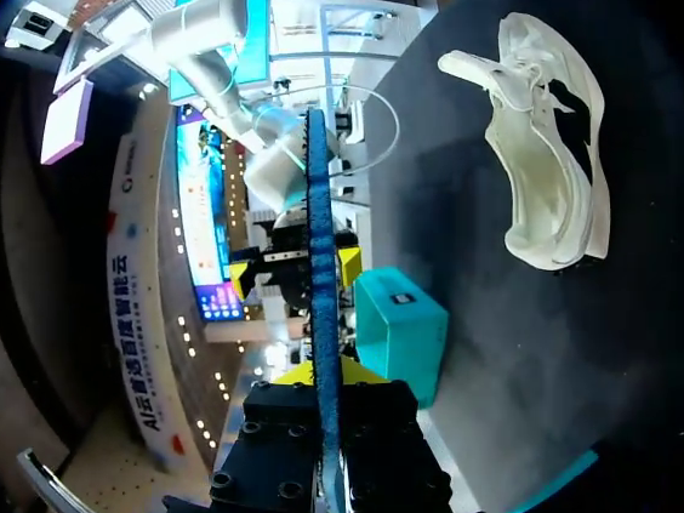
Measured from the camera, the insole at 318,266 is 7.2 cm away.
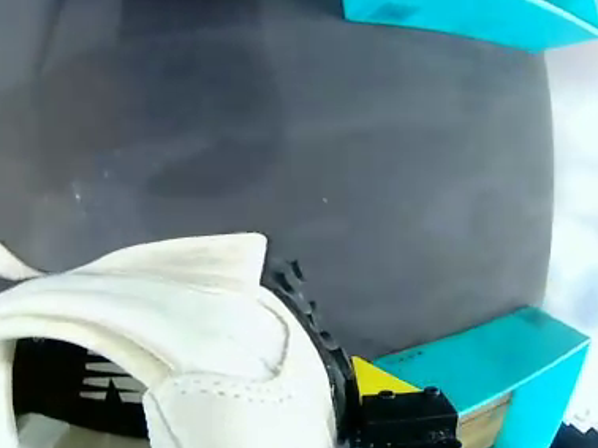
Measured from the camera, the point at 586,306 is 50.3 cm away.
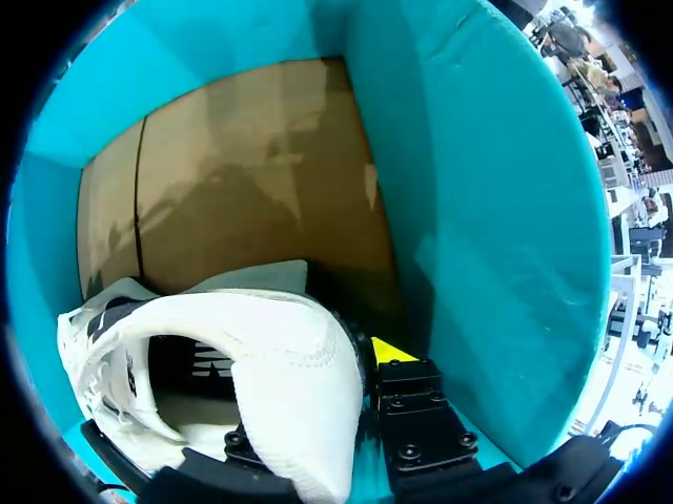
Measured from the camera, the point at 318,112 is 14.3 cm away.
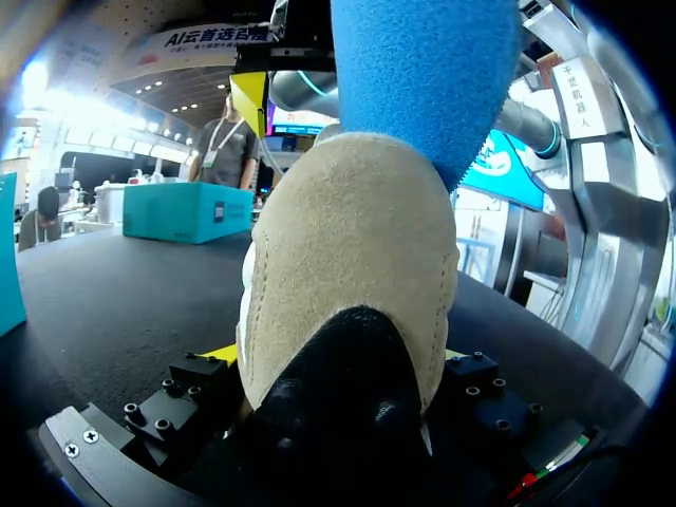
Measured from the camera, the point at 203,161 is 118.5 cm away.
